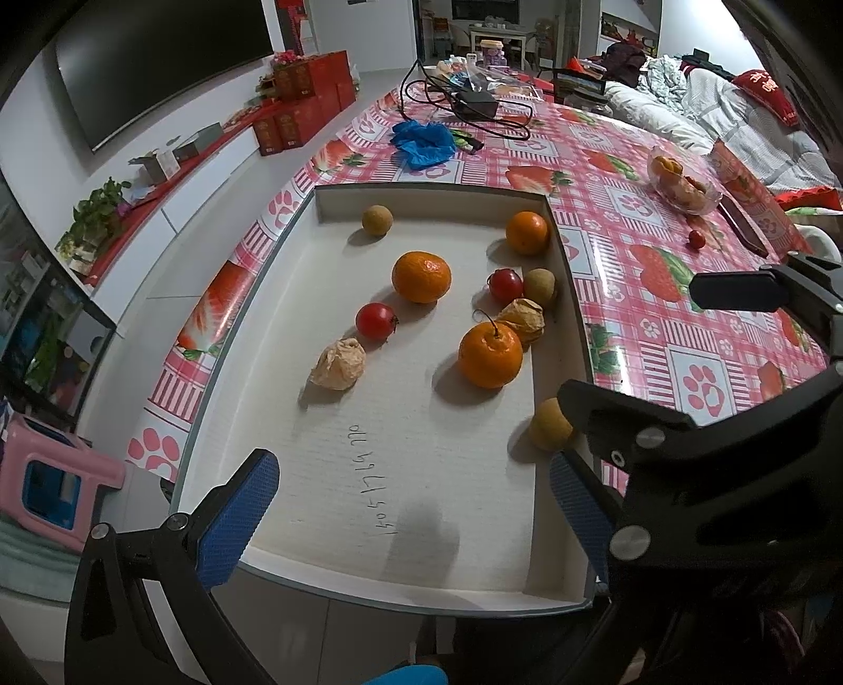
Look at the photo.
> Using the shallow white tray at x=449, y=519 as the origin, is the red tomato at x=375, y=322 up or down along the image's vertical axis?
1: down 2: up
2
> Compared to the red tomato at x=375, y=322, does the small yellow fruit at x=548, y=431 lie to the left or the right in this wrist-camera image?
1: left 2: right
2
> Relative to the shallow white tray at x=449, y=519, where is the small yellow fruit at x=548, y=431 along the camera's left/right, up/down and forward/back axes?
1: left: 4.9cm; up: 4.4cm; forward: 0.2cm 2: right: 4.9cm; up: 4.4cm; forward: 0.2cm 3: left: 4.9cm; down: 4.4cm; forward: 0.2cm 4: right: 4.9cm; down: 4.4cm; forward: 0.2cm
2
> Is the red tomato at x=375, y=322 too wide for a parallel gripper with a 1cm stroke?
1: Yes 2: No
1
